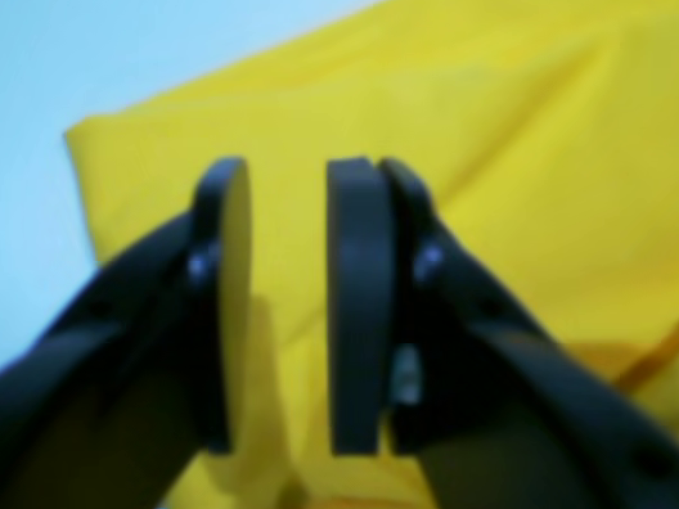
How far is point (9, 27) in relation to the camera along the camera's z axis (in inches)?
8.04

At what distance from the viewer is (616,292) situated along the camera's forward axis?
0.21m

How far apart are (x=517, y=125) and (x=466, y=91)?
0.062 feet

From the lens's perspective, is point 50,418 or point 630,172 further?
point 630,172

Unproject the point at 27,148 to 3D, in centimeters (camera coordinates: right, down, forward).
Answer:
(-9.3, -3.2, 20.2)

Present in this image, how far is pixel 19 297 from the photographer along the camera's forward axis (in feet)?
0.65

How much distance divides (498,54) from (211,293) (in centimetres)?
15.3

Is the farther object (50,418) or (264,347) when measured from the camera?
(264,347)

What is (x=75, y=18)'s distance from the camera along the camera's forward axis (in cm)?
20.6

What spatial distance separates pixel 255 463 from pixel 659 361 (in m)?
0.12

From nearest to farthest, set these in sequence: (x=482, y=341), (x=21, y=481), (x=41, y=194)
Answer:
(x=21, y=481), (x=482, y=341), (x=41, y=194)

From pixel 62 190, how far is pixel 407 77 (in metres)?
0.11

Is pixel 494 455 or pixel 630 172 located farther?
pixel 630 172

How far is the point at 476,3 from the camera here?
217 mm

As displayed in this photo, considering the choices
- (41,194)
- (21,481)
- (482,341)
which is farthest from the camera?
(41,194)

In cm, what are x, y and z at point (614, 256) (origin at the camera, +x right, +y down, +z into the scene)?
(8.2, 0.0, 21.5)

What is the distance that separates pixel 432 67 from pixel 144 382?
0.16 metres

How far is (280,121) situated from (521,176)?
7.5cm

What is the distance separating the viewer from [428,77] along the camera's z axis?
21.2cm

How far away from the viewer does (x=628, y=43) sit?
0.22 metres

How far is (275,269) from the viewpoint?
8.11 inches

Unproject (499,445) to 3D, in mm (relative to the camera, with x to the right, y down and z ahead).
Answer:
(18, 21, 79)

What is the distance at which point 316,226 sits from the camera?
206 mm
